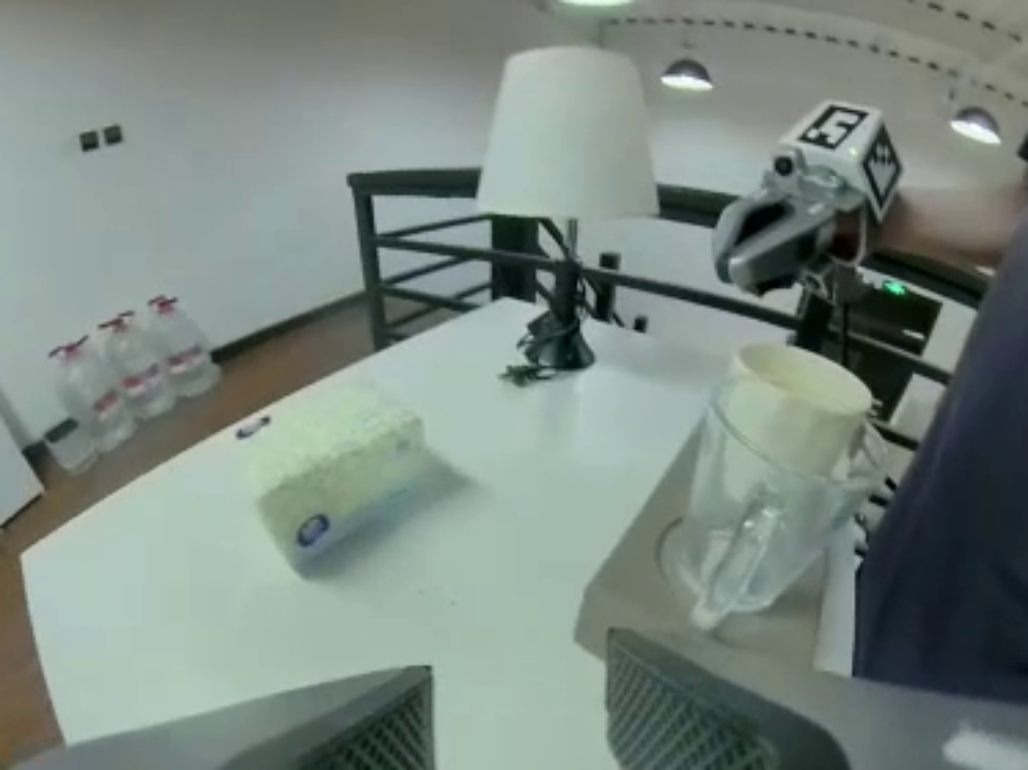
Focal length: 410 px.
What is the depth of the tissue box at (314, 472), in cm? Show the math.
Physical span ≈ 12.6 cm
Endpoints: (257, 502), (420, 420)
Span in the image = √((420 − 257)² + (502 − 420)²) = 182 px
Depth = focal length × physical span / span in the image = 410 × 12.6 / 182 = 28.4 cm
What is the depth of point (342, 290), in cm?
261.4
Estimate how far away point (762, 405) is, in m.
0.205
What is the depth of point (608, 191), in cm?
37.4
